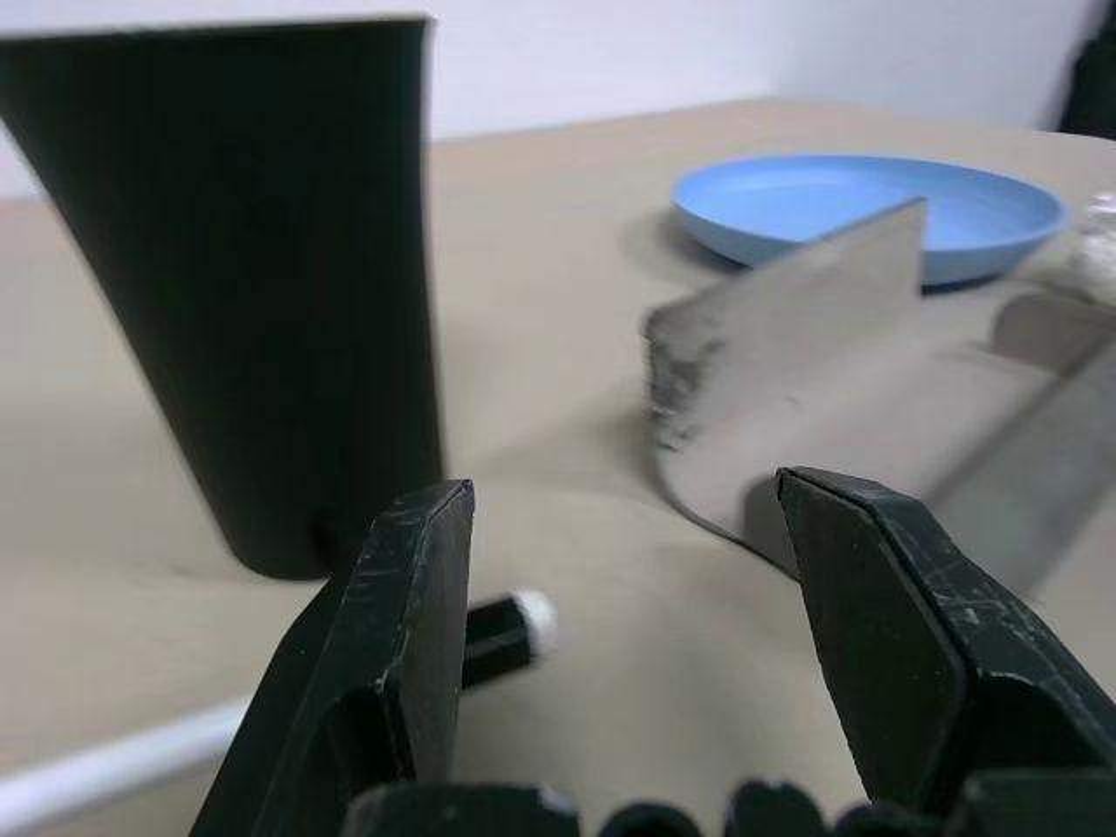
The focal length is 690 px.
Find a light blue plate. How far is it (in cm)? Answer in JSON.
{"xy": [989, 225], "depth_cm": 34.2}
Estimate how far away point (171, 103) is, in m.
0.098
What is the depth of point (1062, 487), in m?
0.138
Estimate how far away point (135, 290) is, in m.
0.115
